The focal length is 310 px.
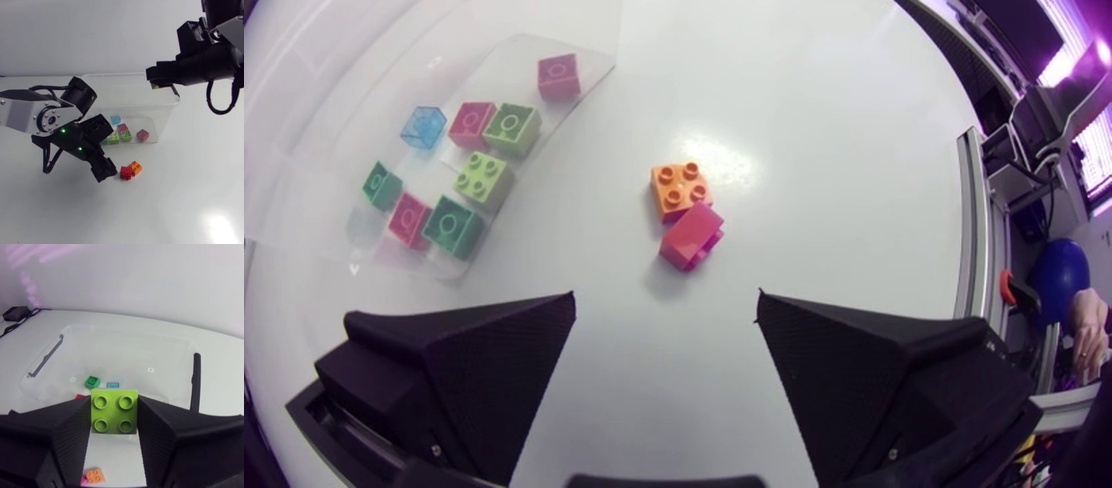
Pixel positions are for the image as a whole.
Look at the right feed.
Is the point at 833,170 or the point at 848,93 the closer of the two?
the point at 833,170

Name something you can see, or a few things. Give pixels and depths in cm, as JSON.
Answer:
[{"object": "red brick", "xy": [689, 236], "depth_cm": 16.6}, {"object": "table", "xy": [827, 162], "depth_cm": 22.8}]

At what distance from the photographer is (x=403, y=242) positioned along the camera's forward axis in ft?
0.505

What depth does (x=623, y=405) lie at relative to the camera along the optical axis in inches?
6.27

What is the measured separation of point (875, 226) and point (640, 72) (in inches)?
9.36

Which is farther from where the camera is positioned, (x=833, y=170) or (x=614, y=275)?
(x=833, y=170)

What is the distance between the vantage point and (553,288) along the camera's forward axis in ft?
0.589

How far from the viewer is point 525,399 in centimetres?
6.7

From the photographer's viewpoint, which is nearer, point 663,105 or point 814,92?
point 663,105

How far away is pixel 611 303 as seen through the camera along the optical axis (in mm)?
180

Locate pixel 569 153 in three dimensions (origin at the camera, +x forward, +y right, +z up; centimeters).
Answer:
(21.2, -7.0, 5.0)

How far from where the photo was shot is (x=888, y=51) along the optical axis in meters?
0.317

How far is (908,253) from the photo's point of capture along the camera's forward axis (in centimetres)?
20.7

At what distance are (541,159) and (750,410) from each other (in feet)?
0.732

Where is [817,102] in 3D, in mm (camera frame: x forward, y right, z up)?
(251, 144, 113)

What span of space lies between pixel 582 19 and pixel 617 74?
0.257ft

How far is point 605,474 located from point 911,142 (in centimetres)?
40.8

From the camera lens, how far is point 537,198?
0.198 metres
